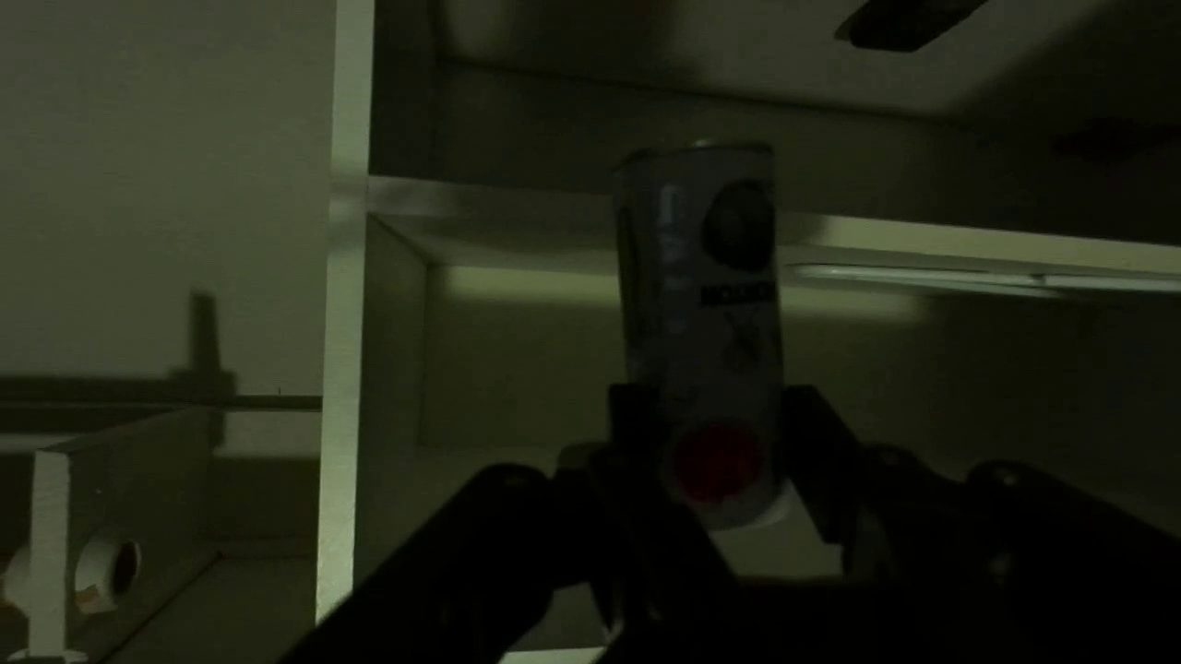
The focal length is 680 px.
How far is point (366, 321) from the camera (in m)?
0.263
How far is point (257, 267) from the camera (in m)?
0.617
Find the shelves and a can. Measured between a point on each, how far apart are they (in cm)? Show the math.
Shelves: at (996, 242), depth ≈ 29.7 cm
Can: at (692, 314), depth ≈ 15.3 cm
Difference in the image plane ≈ 15.9 cm
Depth difference = 29.7 − 15.3 = 14.4 cm
Distance = √(difference in the image plane² + depth difference²) = √(15.9² + 14.4²) = 21.5 cm
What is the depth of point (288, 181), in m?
0.616
